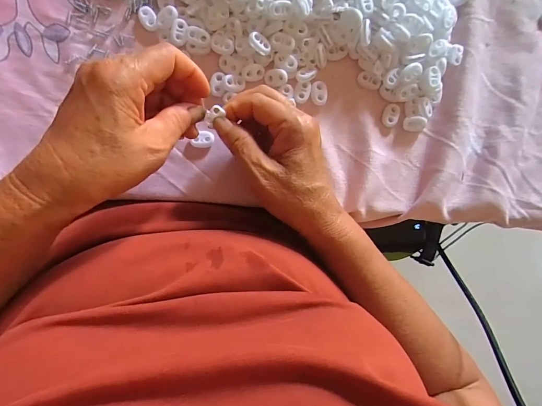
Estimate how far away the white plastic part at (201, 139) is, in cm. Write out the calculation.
Endpoints: (189, 140), (214, 140)
Real size ~ 2.3 cm
Apparent size = 214 - 189 = 25 px
Focal length ~ 320 px
Distance from the camera = focal length * real size / apparent size = 320 * 2.3 / 25 = 29.4 cm
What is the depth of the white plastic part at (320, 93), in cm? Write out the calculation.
Endpoints: (319, 80), (319, 105)
Real size ~ 2.4 cm
Apparent size = 105 - 80 = 25 px
Distance from the camera = focal length * real size / apparent size = 320 * 2.4 / 25 = 30.7 cm
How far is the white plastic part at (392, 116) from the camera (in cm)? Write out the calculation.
Endpoints: (391, 103), (391, 127)
Real size ~ 2.3 cm
Apparent size = 127 - 103 = 24 px
Distance from the camera = focal length * real size / apparent size = 320 * 2.3 / 24 = 30.7 cm
